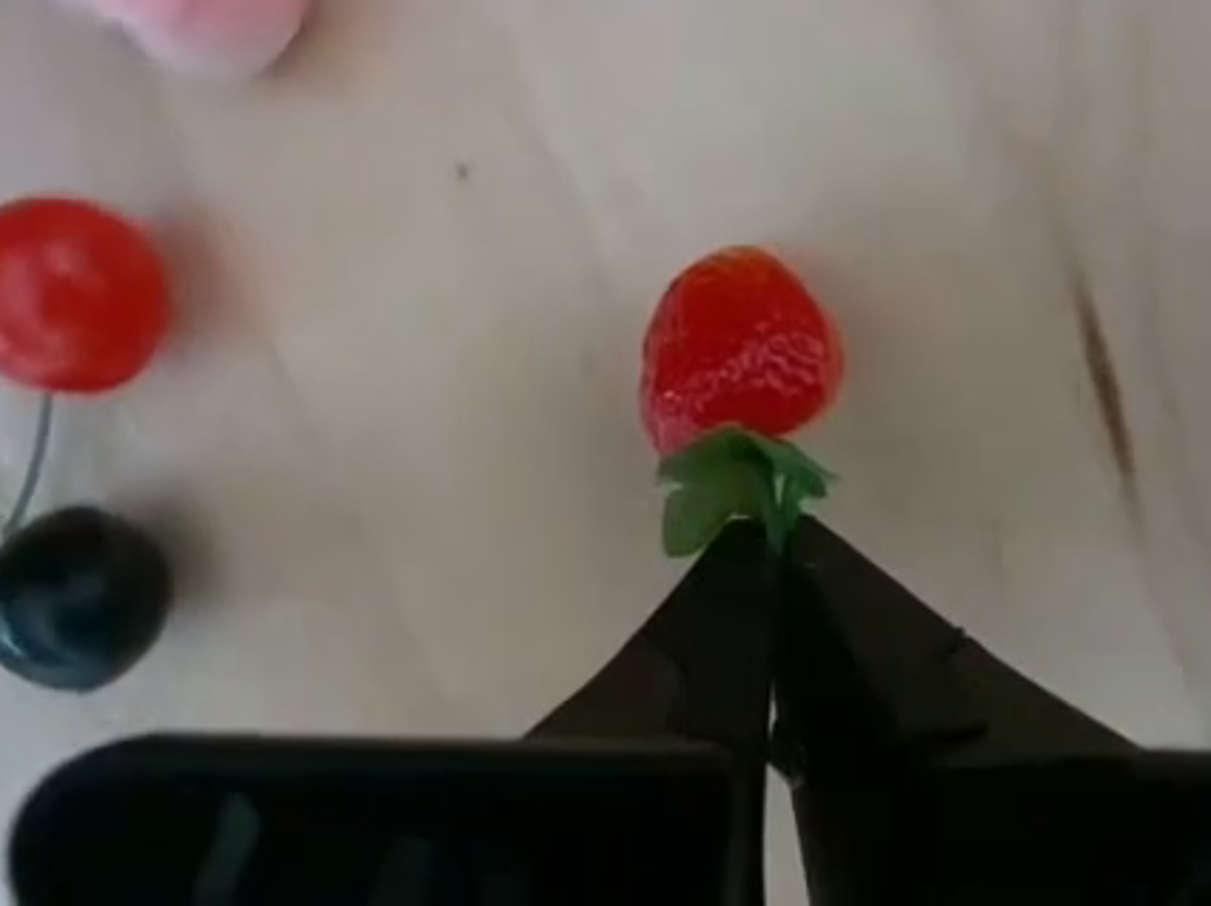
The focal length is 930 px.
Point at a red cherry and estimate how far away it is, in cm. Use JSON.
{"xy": [61, 294], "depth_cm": 11.5}
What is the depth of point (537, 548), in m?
0.125
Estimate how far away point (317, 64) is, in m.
0.119
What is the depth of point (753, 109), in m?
0.109
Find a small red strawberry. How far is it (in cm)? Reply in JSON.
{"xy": [733, 351], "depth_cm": 10.3}
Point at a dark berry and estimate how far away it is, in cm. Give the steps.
Pixel: (75, 596)
Opposite edges: (10, 536), (137, 663)
Size in the image = √((137 − 10)² + (663 − 536)²) = 180 px
Real size ≈ 2.5 cm
Depth = focal length × real size ÷ size in the image = 930 × 2.5 ÷ 180 = 12.9 cm
